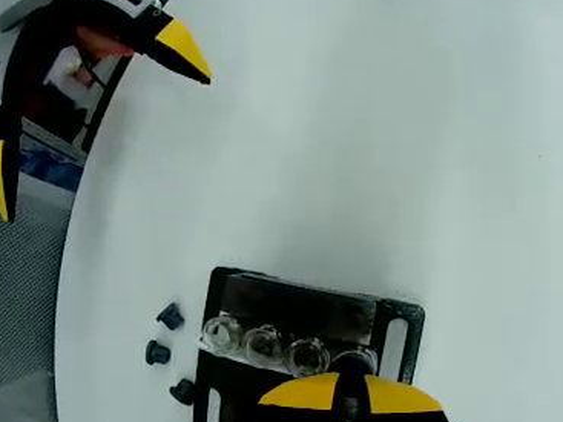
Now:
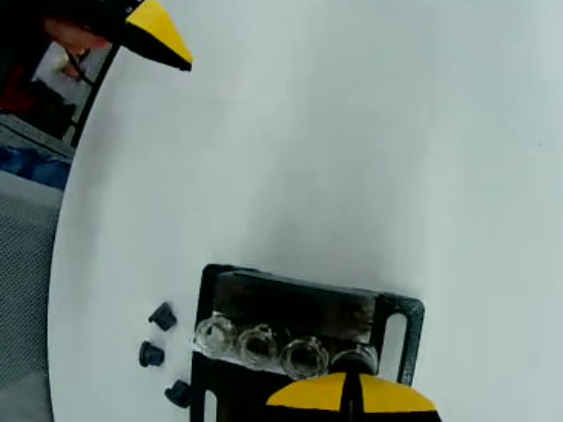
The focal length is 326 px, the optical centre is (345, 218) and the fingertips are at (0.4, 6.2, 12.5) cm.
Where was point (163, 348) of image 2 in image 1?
[170, 347]
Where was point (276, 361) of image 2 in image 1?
[280, 360]
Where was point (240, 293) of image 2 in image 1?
[247, 295]
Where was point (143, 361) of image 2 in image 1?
[149, 359]
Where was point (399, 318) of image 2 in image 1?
[400, 322]
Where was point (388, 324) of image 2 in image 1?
[390, 328]
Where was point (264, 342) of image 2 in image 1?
[268, 342]
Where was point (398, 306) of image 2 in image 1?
[399, 311]
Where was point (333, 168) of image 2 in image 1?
[338, 177]
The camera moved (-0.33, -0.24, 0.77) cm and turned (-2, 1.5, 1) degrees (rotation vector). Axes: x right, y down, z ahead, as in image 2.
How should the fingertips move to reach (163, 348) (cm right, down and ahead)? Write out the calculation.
Match in image 1: (170, 347)
Lens distortion: too large to triangulate
Depth by eye ≈ 18.8 cm
Right of the camera ≈ -12.6 cm
Down from the camera ≈ 9.0 cm
Offset = (right, down, depth) − fingertips = (-12.6, 9.0, 18.8) − (0.4, 6.2, 12.5) = (-13.0, 2.8, 6.3) cm
Would closing now pinch that exact spot? no
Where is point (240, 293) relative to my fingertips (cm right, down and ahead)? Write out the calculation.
Match in image 1: (247, 295)
Lens distortion: small
Without the rotation = (247, 295) rotated by (2, -1.5, -1) degrees = (240, 285)
Parallax in y = 285 − 293 = -8 px, too small to triangulate
Depth by eye ≈ 14.7 cm
Right of the camera ≈ -5.0 cm
Down from the camera ≈ 3.6 cm
Offset = (right, down, depth) − fingertips = (-5.0, 3.6, 14.7) − (0.4, 6.2, 12.5) = (-5.4, -2.6, 2.2) cm
Would closing now pinch that exact spot? no
